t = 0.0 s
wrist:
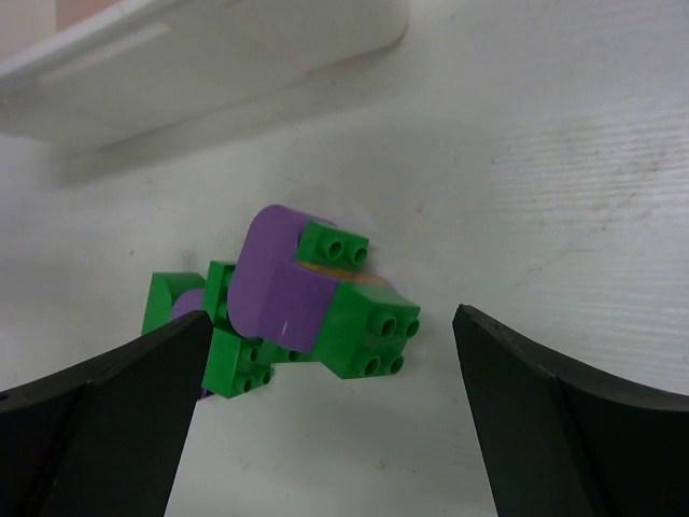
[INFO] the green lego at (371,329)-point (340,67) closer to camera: the green lego at (371,329)
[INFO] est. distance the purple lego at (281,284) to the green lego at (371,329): 3.9 cm
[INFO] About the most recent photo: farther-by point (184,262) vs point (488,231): 7.4 cm
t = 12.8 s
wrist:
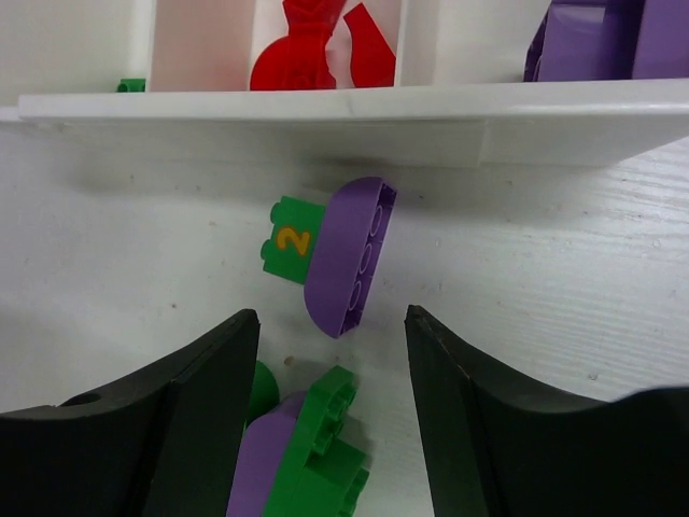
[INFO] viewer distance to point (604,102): 7.9 cm
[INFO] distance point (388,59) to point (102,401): 14.9 cm
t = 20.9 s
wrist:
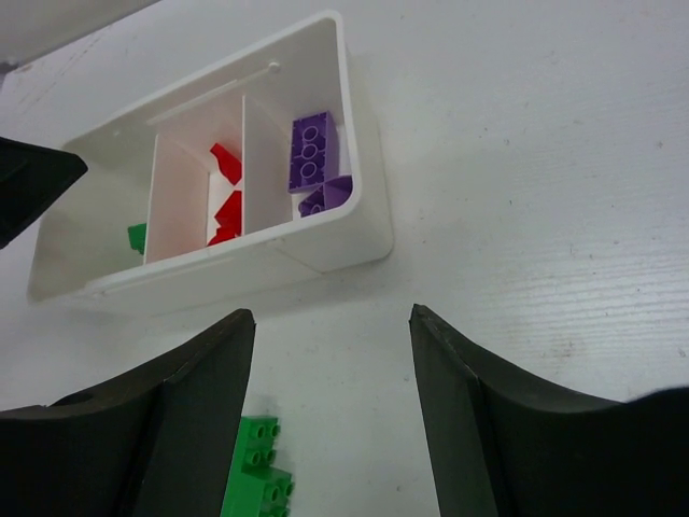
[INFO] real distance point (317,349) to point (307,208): 9.8 cm
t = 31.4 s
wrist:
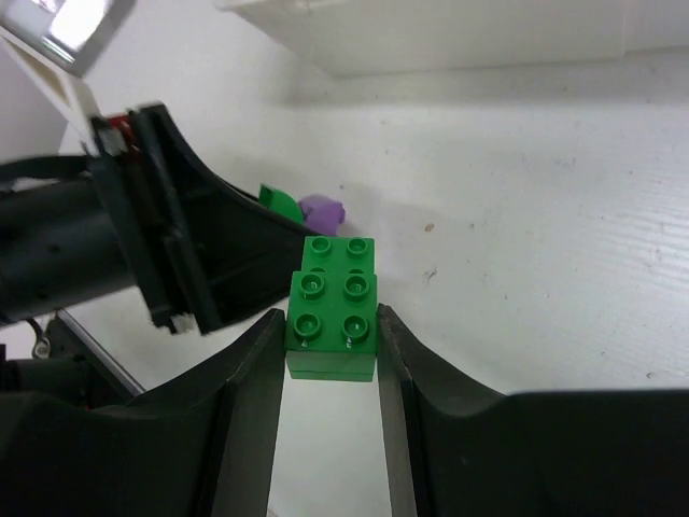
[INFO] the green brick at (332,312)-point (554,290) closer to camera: the green brick at (332,312)
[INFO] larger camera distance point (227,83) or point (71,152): point (71,152)
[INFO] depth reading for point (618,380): 18.4 cm
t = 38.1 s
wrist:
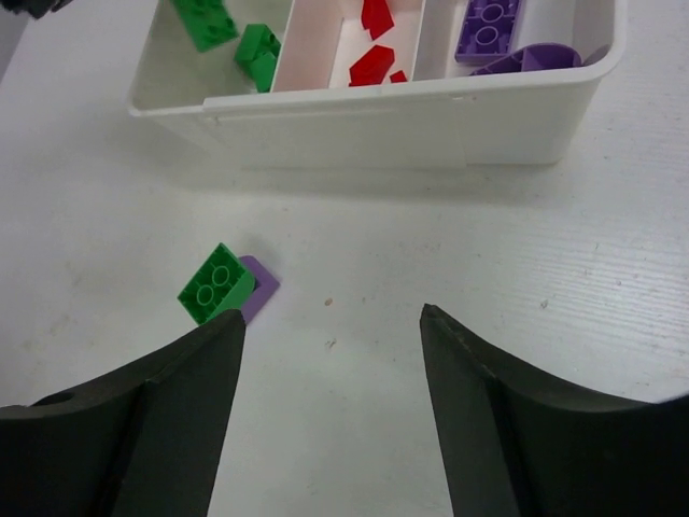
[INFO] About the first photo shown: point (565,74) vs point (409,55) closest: point (565,74)
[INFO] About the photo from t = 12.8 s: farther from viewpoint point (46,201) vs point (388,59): point (46,201)
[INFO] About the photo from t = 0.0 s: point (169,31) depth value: 16.7 cm
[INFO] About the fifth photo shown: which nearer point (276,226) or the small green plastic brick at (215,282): the small green plastic brick at (215,282)
